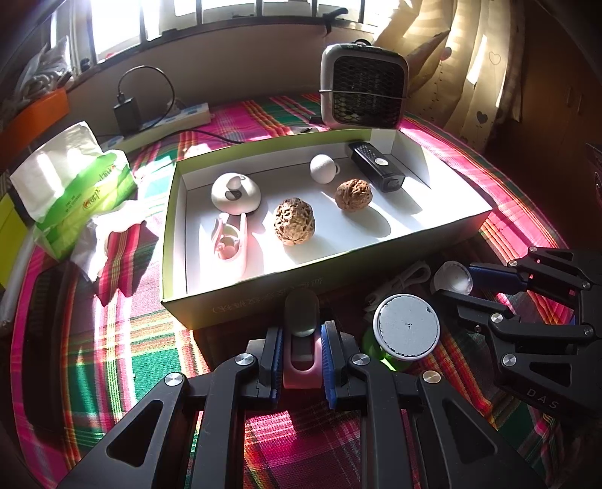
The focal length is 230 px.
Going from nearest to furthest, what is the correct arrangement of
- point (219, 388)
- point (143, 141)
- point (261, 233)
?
point (219, 388) < point (261, 233) < point (143, 141)

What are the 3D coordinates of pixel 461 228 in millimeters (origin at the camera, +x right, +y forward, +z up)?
(122, 145, 21)

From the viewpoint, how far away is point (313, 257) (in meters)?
0.15

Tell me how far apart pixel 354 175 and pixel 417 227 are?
3.26 inches

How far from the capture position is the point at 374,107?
0.822 feet

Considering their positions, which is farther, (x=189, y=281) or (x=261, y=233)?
(x=261, y=233)

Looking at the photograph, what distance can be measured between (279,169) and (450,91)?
28.26 inches

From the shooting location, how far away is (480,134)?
1.941 ft

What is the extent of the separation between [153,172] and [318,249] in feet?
0.77

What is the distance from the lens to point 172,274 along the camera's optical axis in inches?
4.47

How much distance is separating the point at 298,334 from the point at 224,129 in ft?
1.05

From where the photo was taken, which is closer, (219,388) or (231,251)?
(219,388)

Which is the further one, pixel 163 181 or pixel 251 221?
pixel 163 181

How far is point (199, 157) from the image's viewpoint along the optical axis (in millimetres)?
182

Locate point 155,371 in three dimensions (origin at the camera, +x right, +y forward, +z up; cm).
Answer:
(-8.6, 10.5, -6.8)

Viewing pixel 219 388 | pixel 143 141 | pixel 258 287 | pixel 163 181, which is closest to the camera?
pixel 219 388

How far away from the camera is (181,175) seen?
18.6cm

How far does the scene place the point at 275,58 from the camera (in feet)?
1.33

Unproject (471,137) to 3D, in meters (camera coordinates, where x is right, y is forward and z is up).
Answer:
(0.660, 0.627, 0.458)

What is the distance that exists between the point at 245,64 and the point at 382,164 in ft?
1.53

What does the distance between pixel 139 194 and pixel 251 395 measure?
0.803 feet

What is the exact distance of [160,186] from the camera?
8.41 inches

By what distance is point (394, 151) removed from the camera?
0.24 meters
